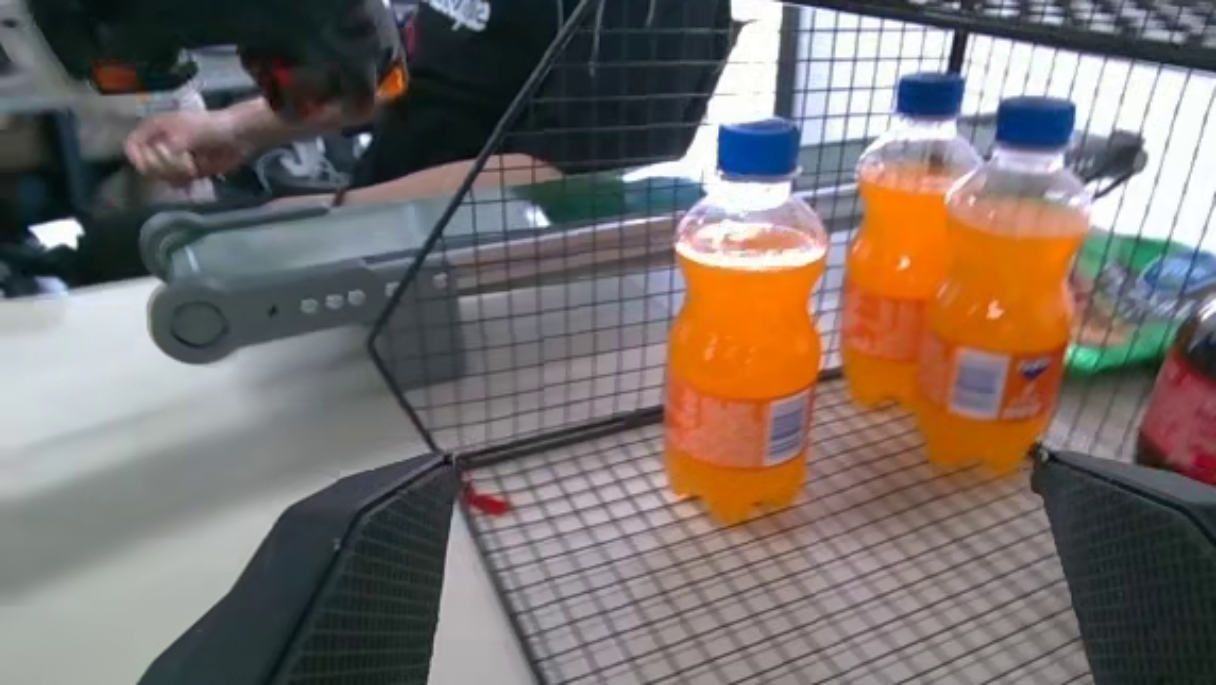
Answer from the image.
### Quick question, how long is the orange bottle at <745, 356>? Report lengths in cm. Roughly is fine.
~16 centimetres.

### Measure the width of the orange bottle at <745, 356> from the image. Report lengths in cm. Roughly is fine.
~5 centimetres.

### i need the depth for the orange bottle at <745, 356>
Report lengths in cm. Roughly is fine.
~31 centimetres.

